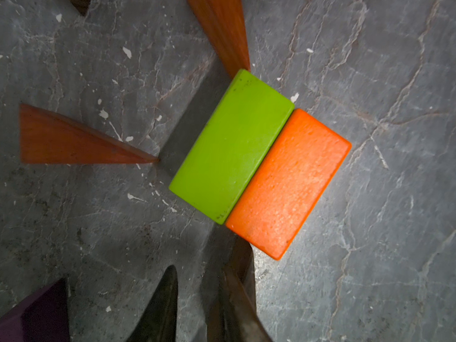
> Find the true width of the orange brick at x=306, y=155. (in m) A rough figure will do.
0.03m
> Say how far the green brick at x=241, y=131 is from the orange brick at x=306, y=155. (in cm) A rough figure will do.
3cm
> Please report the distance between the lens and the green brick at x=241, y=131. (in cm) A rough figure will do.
9cm
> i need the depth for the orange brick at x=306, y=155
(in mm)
88mm
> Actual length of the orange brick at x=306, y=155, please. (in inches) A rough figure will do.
2in
